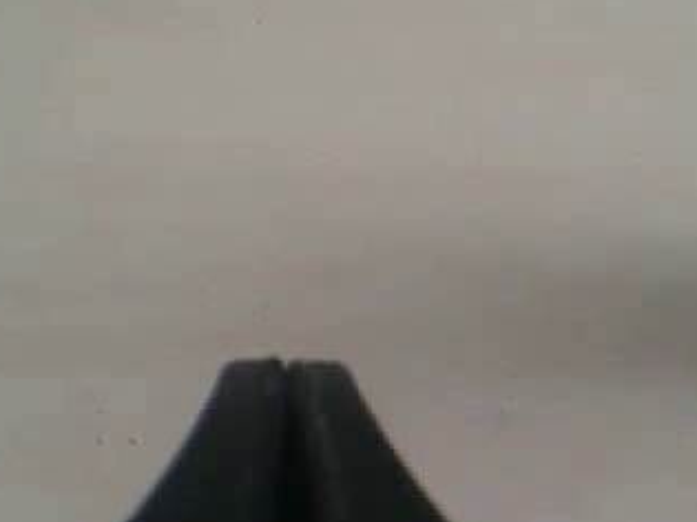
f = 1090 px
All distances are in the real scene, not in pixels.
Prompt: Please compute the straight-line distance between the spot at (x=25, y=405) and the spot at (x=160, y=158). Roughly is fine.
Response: 0.14 m

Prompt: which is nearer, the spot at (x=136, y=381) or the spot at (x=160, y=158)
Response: The spot at (x=136, y=381)

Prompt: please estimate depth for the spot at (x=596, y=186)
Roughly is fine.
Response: 0.44 m

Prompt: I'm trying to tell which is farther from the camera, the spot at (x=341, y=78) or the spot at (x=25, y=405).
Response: The spot at (x=341, y=78)

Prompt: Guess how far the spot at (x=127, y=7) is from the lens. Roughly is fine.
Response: 0.55 m

